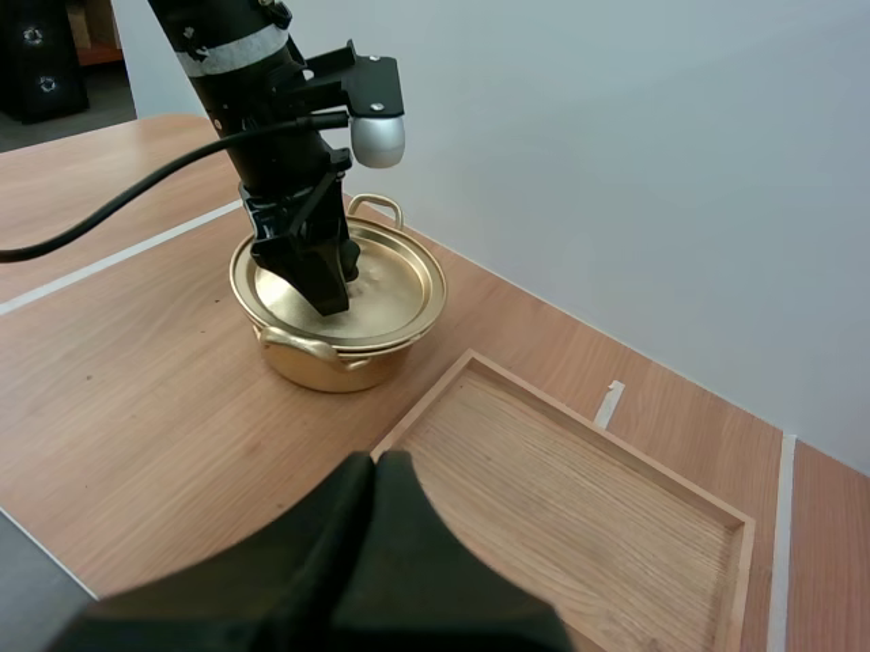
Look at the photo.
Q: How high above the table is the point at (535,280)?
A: 1.8 centimeters.
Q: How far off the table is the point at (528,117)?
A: 17.3 centimeters.
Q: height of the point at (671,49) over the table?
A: 26.3 centimeters.
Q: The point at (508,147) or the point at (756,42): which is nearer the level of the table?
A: The point at (508,147).
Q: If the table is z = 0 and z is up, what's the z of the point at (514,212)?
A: 8.0 centimeters.
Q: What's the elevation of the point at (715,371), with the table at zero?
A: 2.3 centimeters.
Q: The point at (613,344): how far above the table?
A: 0.0 centimeters.
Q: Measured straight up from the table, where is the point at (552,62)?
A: 22.3 centimeters.
